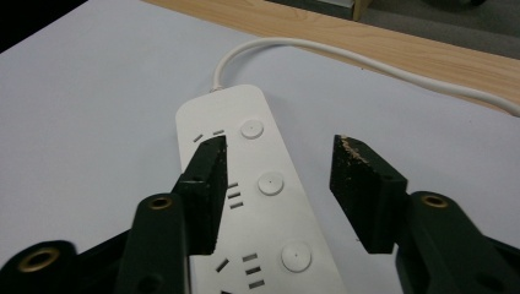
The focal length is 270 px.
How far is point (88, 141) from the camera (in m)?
0.23
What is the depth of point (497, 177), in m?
0.17
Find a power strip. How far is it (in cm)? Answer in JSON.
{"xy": [271, 257], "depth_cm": 13.0}
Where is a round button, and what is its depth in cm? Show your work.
Location: (297, 254)
Edges: (281, 257), (310, 257)
Apparent span = 310 - 281 = 29 px
Physical span ~ 1.4 cm
Depth = focal length * physical span / apparent span = 270 * 1.4 / 29 = 13.0 cm
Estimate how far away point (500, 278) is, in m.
0.05
